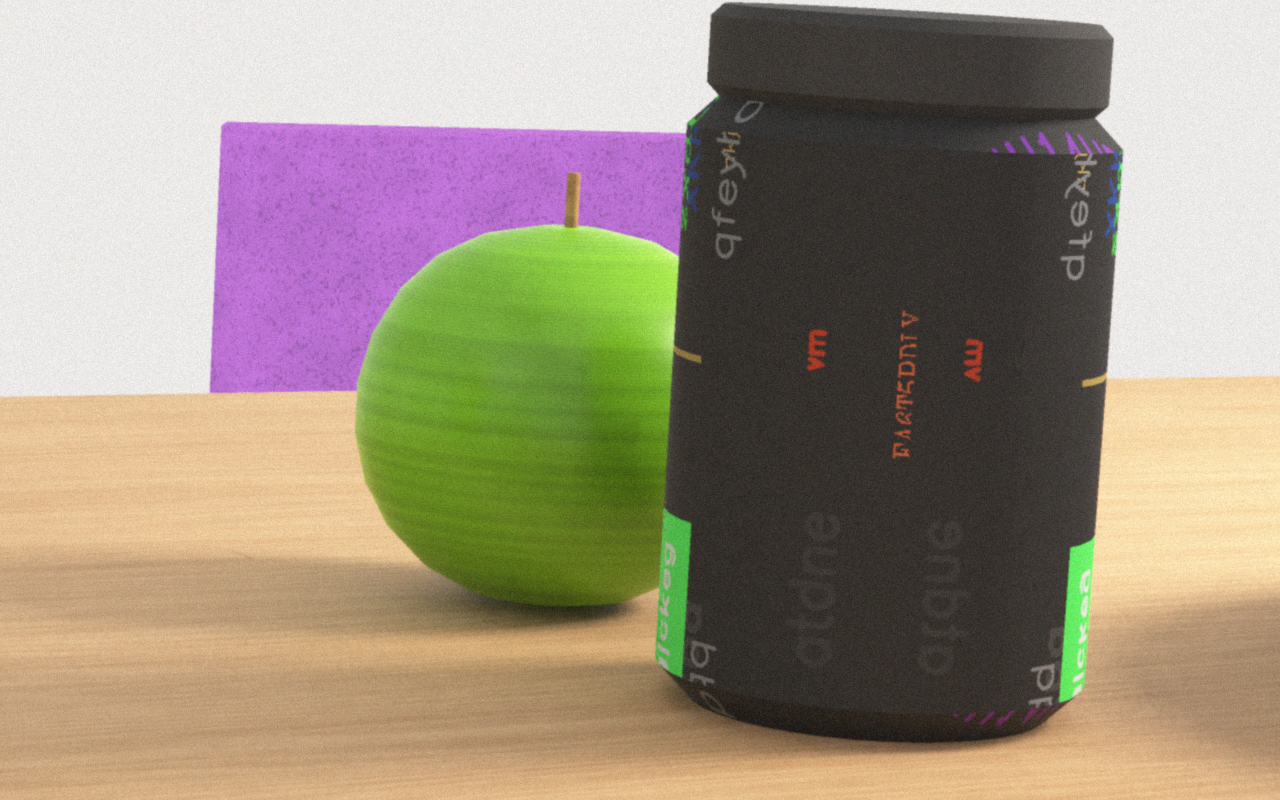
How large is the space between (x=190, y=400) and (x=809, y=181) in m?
0.403

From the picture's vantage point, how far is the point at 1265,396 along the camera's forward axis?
1119 millimetres

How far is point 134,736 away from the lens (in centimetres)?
57.9

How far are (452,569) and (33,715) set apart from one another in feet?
0.400

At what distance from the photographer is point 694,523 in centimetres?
61.4

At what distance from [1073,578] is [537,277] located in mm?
122

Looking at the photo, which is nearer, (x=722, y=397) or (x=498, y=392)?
(x=722, y=397)

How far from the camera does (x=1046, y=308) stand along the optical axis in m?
0.600

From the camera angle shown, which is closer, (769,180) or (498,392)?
(769,180)

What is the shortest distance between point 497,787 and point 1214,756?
0.124 m

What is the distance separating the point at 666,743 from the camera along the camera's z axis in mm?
596

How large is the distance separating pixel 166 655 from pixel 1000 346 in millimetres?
153

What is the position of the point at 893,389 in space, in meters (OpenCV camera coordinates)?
(0.040, -0.002, 0.593)

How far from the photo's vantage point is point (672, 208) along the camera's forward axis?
12.120 ft

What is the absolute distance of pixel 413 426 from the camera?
26.85 inches

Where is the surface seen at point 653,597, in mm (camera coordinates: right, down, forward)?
(3, 38, 725)

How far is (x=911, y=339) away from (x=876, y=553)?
34mm

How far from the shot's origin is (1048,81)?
1.959 feet

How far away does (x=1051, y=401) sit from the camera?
0.603 m

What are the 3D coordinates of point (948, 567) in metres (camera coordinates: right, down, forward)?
(0.049, 0.026, 0.598)
